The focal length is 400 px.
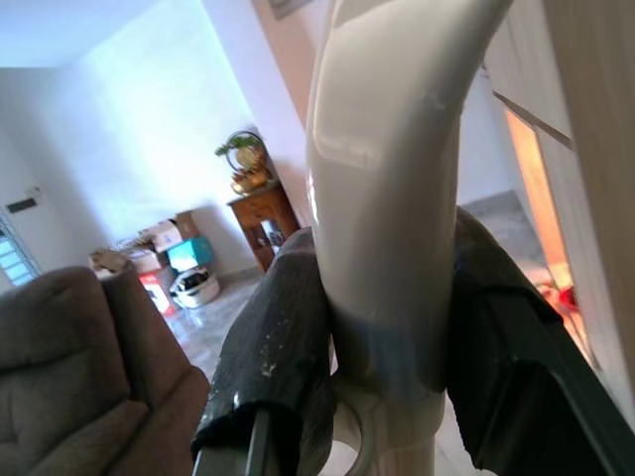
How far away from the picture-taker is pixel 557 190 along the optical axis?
1040mm

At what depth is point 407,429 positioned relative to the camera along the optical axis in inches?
3.00

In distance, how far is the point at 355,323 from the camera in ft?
0.22

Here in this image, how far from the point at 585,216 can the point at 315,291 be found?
0.93m

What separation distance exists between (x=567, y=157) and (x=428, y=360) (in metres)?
0.93

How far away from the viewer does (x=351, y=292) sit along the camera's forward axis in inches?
2.52

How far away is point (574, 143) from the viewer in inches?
29.23

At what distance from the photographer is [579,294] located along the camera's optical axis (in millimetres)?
1142

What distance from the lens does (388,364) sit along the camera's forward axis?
0.07 m

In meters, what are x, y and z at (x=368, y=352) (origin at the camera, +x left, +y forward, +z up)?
(-0.009, 0.069, -0.021)

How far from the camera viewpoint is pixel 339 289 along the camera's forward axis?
0.07m

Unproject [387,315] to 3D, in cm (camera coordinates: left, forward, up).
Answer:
(-1.1, 6.5, -1.3)

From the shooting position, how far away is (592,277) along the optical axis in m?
0.94

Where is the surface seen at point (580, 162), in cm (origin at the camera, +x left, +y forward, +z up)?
(-48.9, 75.0, 13.2)
